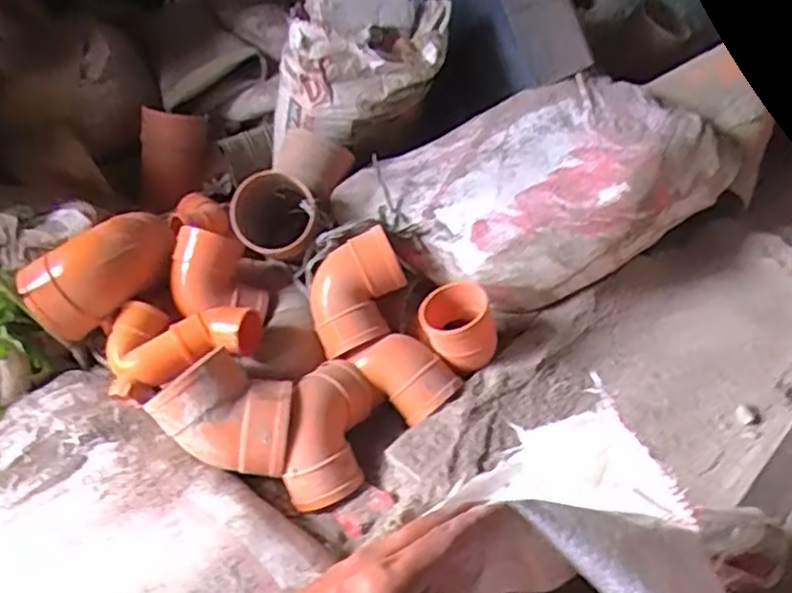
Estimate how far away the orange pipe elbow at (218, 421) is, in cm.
82.0
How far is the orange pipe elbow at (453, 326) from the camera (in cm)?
91.0
